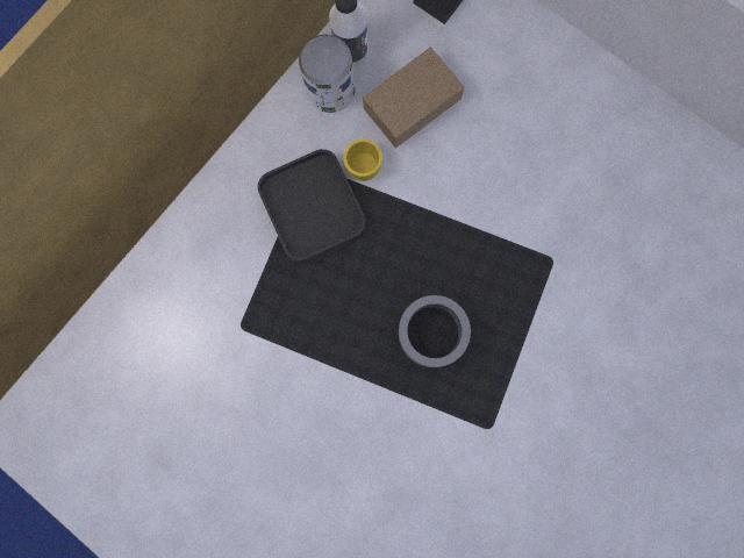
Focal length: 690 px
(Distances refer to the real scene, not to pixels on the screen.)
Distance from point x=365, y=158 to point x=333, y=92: 11 cm
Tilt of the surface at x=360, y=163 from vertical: 90 degrees
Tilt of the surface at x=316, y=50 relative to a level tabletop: 0 degrees
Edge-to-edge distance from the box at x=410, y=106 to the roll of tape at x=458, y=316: 24 cm
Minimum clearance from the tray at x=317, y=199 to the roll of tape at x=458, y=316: 13 cm
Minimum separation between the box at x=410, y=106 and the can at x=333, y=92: 2 cm
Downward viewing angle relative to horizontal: 82 degrees
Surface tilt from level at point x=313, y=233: 0 degrees
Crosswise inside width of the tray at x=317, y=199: 12 cm
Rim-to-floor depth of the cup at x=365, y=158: 4 cm
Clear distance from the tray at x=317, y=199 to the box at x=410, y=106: 8 cm
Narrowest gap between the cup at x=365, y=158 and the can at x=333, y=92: 7 cm
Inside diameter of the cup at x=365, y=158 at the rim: 5 cm
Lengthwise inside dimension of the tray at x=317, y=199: 14 cm
